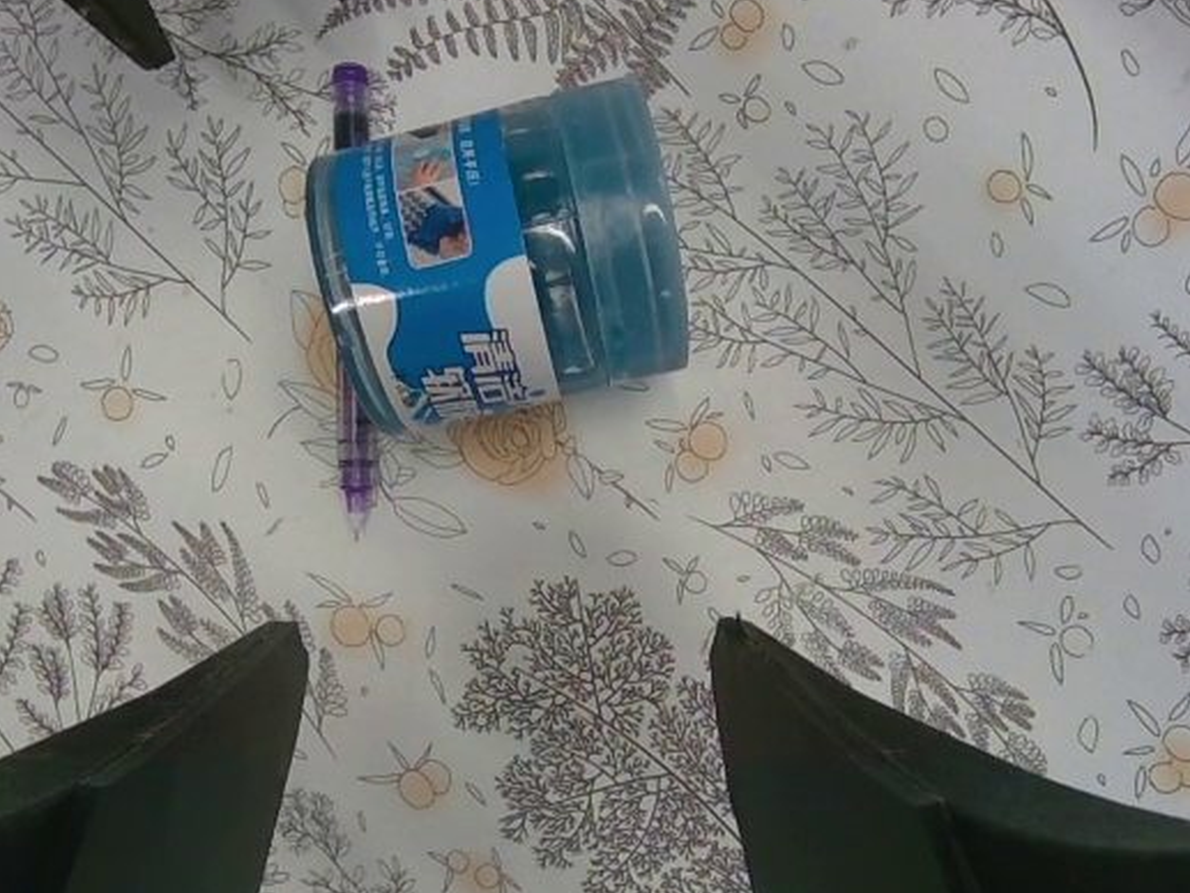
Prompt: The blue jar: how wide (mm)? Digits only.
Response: 69

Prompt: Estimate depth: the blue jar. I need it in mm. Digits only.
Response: 174

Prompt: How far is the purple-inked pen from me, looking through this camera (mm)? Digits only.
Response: 233

